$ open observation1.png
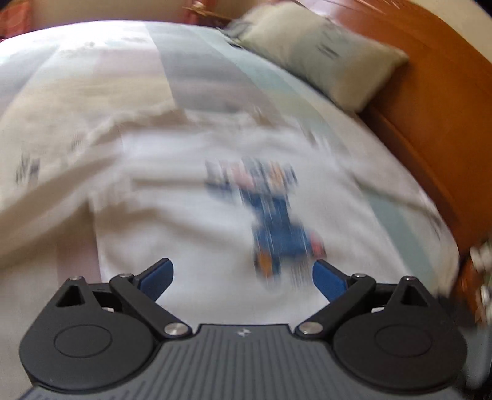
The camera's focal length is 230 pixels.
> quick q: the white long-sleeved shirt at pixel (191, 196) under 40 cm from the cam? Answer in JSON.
{"estimate": true}
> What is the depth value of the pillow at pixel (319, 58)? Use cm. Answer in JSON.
{"estimate_cm": 68.0}
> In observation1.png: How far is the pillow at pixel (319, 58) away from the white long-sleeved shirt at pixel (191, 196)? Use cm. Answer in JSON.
{"estimate_cm": 76.1}
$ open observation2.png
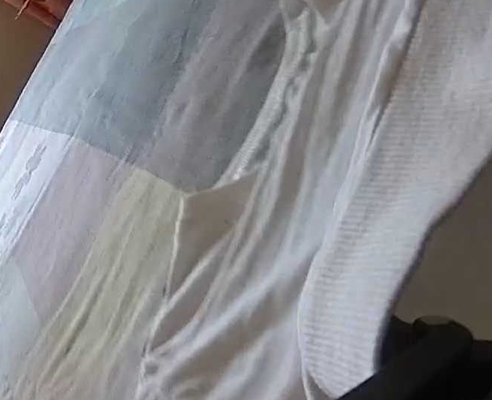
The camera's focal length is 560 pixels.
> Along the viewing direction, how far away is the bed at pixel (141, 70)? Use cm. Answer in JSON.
{"estimate_cm": 58.6}
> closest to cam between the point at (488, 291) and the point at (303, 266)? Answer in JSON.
{"estimate": "point at (488, 291)"}
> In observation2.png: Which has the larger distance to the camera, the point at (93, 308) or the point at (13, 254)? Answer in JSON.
{"estimate": "point at (13, 254)"}
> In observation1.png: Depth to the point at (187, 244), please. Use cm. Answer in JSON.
{"estimate_cm": 21.4}
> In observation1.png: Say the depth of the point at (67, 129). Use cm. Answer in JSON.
{"estimate_cm": 24.6}
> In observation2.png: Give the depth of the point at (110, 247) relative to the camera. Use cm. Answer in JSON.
{"estimate_cm": 44.7}
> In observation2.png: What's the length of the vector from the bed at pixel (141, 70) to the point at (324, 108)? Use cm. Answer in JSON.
{"estimate_cm": 33.7}
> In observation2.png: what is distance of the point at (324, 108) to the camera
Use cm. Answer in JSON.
{"estimate_cm": 30.1}
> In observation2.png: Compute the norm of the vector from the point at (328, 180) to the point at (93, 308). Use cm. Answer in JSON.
{"estimate_cm": 23.7}
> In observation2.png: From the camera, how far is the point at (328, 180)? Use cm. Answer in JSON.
{"estimate_cm": 27.6}
